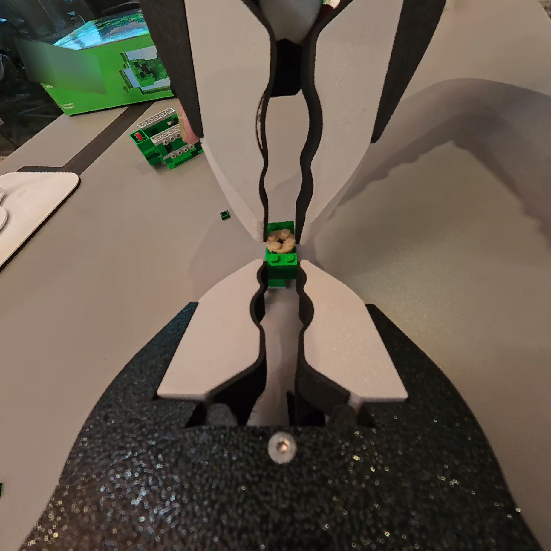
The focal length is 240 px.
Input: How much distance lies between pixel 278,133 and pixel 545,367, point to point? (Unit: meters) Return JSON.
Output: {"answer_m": 0.316}
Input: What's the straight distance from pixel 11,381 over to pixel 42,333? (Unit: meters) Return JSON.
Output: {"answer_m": 0.037}
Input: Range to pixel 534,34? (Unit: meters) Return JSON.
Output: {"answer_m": 0.314}
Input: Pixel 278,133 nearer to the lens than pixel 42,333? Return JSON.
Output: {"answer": false}
